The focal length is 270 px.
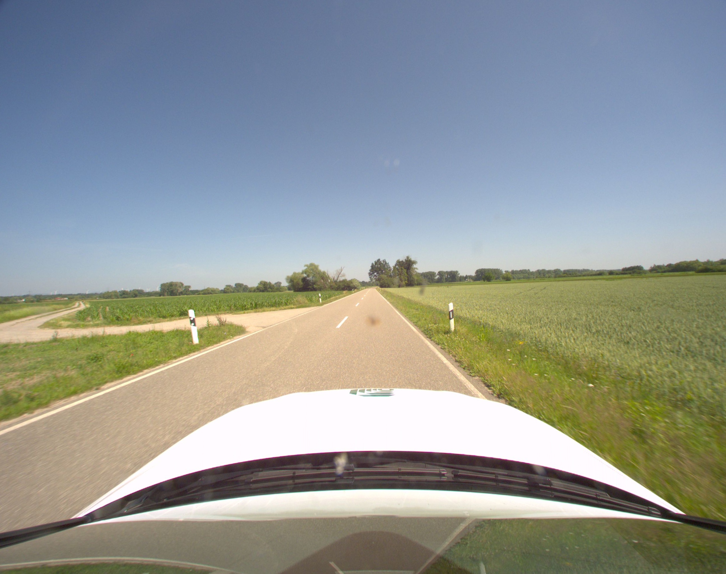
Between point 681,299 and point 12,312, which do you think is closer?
point 681,299

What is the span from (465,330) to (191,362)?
22.6ft

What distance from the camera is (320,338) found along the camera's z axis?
821cm

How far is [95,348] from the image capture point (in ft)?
31.4

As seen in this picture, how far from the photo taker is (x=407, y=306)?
1801cm

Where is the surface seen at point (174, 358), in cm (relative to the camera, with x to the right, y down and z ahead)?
(-446, 166, 627)

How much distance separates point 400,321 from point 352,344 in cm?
488

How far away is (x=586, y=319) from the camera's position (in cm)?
827

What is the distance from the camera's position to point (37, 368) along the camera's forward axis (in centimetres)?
742

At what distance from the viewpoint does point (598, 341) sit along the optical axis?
6.19 metres

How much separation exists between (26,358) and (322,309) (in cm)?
1315

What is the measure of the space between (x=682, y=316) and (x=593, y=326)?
4.07m

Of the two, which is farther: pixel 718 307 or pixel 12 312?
pixel 12 312

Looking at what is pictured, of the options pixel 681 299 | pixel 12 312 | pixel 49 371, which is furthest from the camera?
pixel 12 312

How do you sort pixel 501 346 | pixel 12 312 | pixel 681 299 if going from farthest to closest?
pixel 12 312, pixel 681 299, pixel 501 346

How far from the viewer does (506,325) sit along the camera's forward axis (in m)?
7.94

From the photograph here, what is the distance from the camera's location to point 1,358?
8.56m

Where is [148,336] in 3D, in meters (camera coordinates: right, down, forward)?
(-9.15, 2.08, 11.29)

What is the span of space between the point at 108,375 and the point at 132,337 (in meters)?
7.96

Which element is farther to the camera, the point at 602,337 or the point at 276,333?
the point at 276,333

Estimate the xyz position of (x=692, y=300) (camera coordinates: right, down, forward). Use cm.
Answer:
(1654, 77, 1384)

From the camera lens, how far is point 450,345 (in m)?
6.38

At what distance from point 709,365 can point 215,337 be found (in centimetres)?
1081
